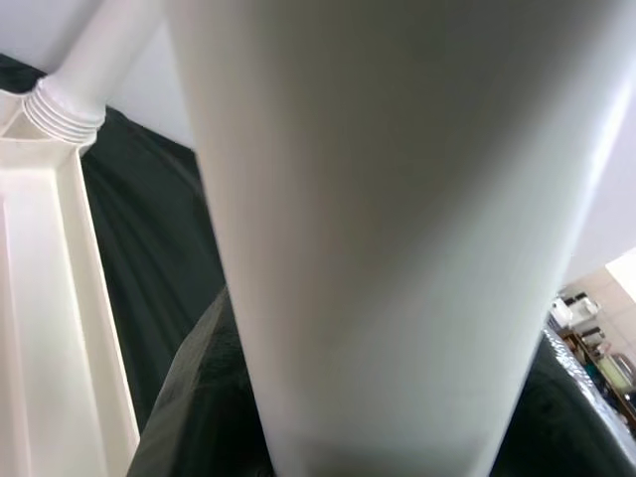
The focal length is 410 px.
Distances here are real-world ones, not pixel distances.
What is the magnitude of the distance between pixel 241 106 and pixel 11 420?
259mm

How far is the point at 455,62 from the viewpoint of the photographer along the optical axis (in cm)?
4.1

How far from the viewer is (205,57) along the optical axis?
4.8 centimetres

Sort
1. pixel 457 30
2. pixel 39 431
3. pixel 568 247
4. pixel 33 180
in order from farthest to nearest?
pixel 33 180 > pixel 39 431 > pixel 568 247 > pixel 457 30

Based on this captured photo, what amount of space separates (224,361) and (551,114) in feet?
0.184

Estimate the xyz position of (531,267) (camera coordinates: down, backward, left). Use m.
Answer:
(0.004, -0.054, -0.028)

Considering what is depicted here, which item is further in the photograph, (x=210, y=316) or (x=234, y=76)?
(x=210, y=316)

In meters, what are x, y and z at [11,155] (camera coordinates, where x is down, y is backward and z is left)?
(-0.065, -0.319, 0.248)

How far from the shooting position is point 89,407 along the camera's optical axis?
0.251 m

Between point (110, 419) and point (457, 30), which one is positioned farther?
point (110, 419)

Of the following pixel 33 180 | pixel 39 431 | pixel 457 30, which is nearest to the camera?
pixel 457 30

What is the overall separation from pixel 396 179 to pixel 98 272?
31.5 cm

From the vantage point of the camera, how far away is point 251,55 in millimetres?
45

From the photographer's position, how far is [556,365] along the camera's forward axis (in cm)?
6.4

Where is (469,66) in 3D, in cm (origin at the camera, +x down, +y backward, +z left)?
(-1.8, -4.1, -1.5)

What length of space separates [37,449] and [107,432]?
0.124ft

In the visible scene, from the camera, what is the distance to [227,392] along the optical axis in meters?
0.061

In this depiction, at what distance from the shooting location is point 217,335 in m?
0.066

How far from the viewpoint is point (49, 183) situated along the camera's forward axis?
332mm

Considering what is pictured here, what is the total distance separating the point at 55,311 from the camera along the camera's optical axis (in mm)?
270

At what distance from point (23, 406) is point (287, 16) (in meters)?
0.274

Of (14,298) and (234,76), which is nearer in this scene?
(234,76)

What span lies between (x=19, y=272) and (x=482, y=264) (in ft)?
1.017
